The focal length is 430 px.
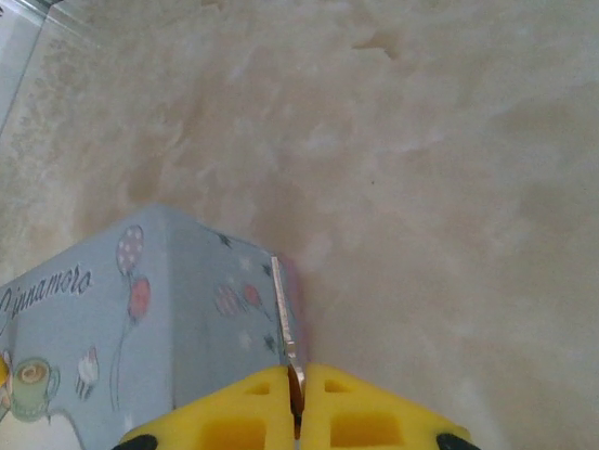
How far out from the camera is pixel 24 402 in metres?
0.160

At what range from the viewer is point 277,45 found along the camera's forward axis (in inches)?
9.75

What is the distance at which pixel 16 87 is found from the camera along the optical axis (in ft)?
1.868

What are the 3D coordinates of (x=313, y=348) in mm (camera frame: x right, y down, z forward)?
(6, 52, 180)

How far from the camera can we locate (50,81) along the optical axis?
0.460m

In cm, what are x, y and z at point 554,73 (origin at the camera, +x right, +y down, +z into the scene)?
(9.1, -5.4, 15.4)

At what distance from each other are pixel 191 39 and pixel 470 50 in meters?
0.208

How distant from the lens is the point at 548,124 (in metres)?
0.150

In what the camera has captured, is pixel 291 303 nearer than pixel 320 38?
Yes

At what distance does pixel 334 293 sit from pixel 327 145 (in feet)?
0.233

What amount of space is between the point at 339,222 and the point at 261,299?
5.0 cm

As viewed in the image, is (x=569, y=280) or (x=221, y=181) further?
(x=221, y=181)

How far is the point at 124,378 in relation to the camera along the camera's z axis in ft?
0.426

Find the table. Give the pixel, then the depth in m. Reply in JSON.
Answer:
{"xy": [461, 158], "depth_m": 0.165}

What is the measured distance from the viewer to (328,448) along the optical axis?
61 millimetres

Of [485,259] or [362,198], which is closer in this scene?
[485,259]

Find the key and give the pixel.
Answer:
[285, 310]

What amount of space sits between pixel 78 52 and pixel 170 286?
407 millimetres

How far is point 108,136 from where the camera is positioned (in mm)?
342
